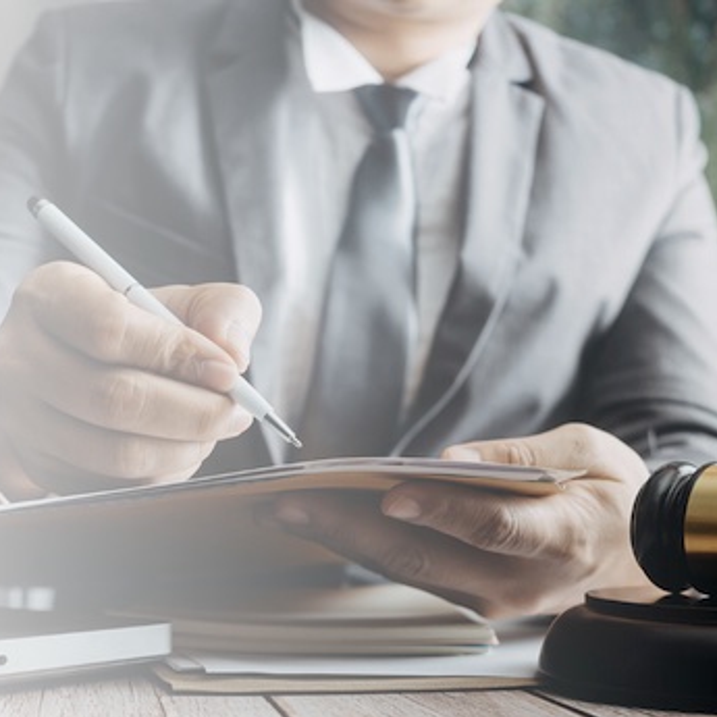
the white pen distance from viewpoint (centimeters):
73.8
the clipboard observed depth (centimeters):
71.4
